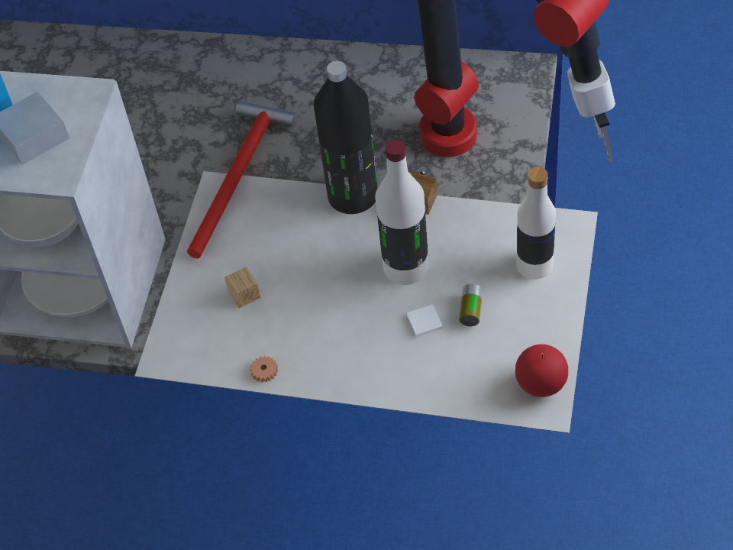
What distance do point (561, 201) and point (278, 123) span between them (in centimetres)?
116.5

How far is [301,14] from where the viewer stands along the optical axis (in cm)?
265.8

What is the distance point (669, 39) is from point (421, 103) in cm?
160.5

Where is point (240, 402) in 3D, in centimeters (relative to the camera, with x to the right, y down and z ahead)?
(-28.9, 29.2, 326.4)

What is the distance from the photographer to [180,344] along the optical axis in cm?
231.5

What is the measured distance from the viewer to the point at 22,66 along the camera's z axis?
107.12 inches

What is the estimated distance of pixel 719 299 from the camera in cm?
333.1

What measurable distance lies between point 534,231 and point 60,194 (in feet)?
2.392

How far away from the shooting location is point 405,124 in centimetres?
256.0

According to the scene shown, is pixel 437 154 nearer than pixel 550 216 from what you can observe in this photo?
No

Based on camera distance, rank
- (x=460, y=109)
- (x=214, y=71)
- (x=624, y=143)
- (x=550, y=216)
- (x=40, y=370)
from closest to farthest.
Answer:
1. (x=550, y=216)
2. (x=460, y=109)
3. (x=214, y=71)
4. (x=40, y=370)
5. (x=624, y=143)

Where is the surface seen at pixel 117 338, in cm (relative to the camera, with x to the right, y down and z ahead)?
(-40.4, 10.2, 232.4)

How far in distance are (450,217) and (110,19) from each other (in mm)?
815

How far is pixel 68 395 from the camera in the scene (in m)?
3.311

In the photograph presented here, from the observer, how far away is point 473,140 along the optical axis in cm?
250.2

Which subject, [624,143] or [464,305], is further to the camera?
[624,143]

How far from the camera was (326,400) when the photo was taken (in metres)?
2.232
